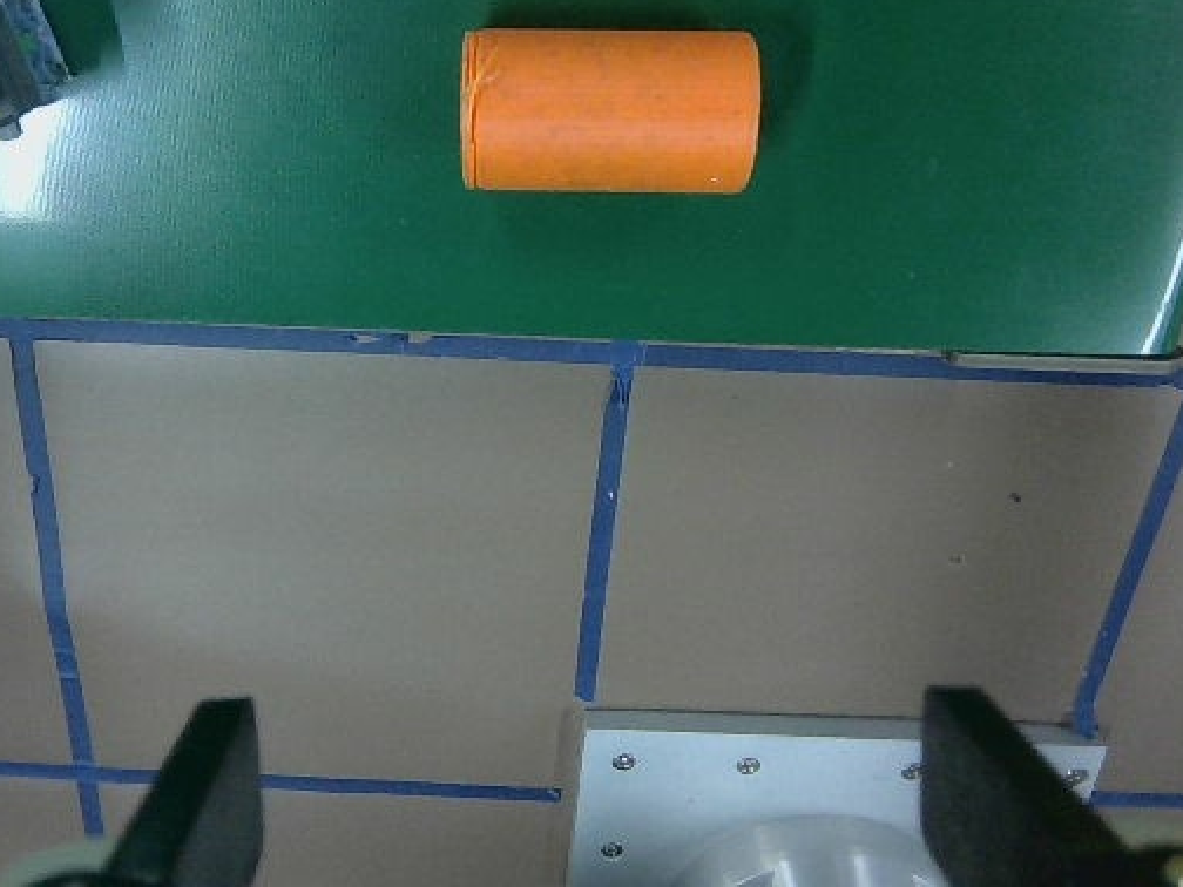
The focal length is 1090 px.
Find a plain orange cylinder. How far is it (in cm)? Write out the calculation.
Position in the image: (569, 111)
Edge pixels: (461, 109), (759, 112)
Span in the image = sqrt((759 - 461)^2 + (112 - 109)^2) = 298 px
Real span ≈ 7.8 cm
Distance from the camera = focal length * real span / span in the image = 1090 * 7.8 / 298 = 28.5 cm
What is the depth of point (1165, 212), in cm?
33.8
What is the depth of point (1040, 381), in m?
0.447
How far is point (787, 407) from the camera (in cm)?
45.2
